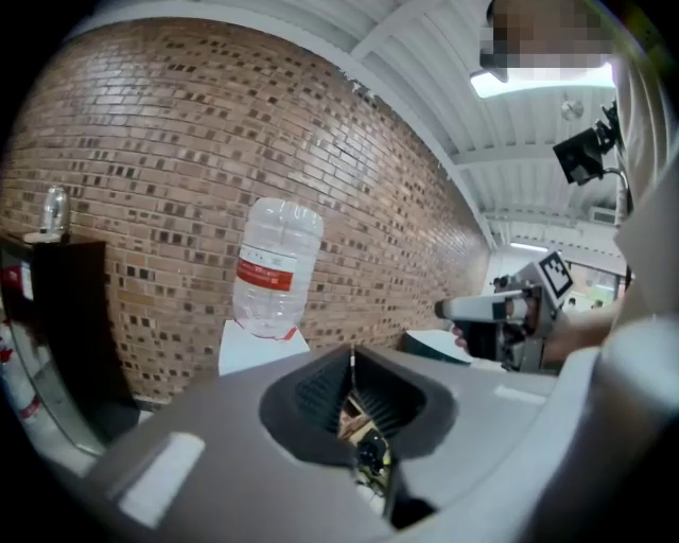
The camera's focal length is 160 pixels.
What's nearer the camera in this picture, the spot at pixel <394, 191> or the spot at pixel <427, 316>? The spot at pixel <394, 191>.
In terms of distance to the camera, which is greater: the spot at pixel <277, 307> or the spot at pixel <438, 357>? The spot at pixel <438, 357>.
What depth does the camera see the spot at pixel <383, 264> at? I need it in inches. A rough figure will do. About 46 in.
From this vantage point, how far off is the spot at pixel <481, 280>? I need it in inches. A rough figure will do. About 133 in.
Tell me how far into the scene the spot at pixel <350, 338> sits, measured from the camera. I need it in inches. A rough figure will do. About 45 in.
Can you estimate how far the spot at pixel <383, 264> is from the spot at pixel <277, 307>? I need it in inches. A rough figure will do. About 35 in.
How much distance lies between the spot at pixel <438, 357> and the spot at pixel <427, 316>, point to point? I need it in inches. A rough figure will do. About 31 in.
